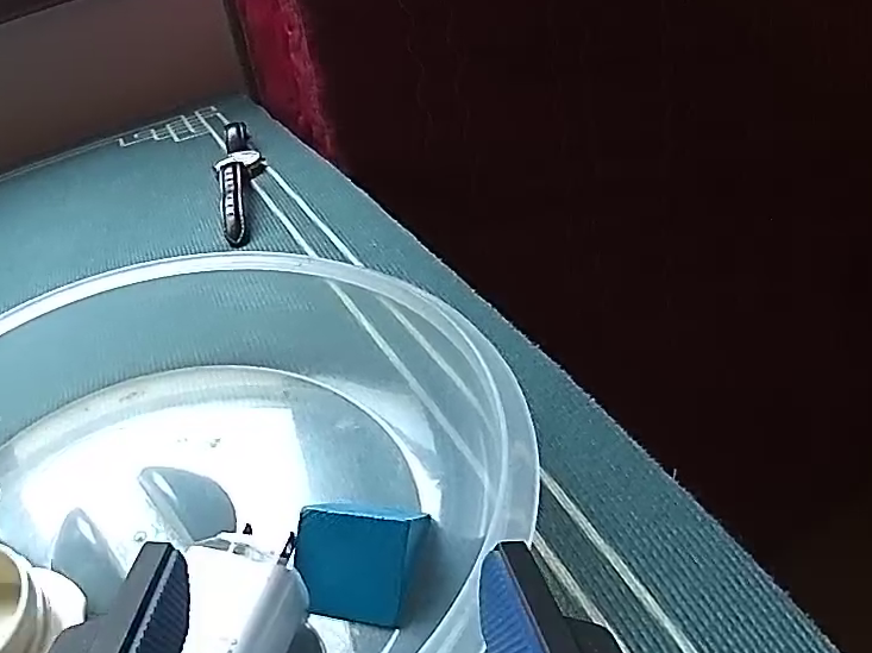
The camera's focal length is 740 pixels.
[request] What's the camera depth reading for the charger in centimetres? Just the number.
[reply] 16.3
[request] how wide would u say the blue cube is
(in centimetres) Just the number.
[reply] 3.1
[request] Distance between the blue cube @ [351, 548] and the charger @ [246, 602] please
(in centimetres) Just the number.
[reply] 3.4
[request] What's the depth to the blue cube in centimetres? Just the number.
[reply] 18.5
